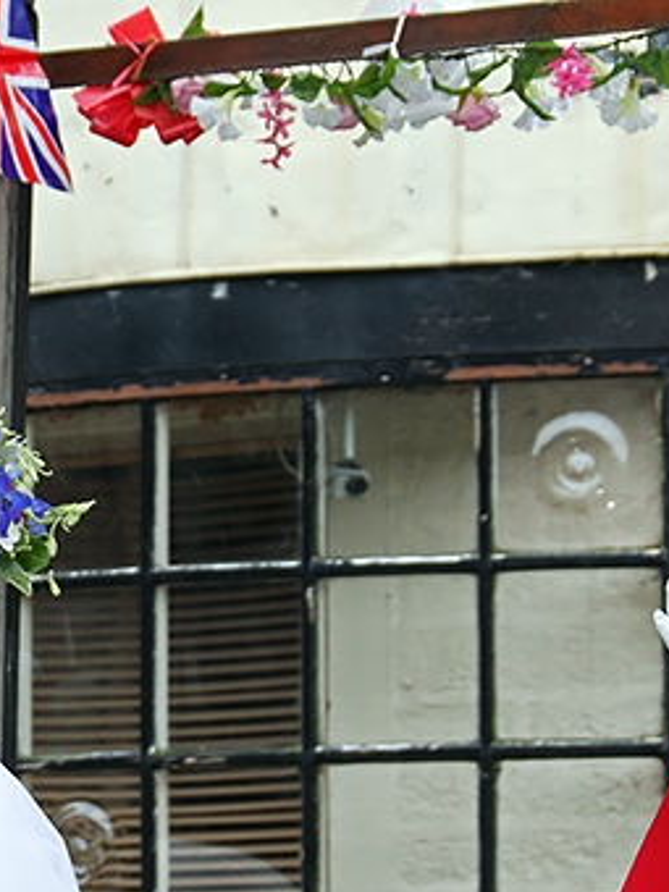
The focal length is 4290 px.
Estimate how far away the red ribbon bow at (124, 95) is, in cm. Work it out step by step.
Edge pixels: (134, 12), (189, 144)
Real size ≈ 21.5 cm
Size in the image = √((189 − 134)² + (144 − 12)²) = 143 px
Depth = focal length × real size ÷ size in the image = 4290 × 21.5 ÷ 143 = 645.0 cm
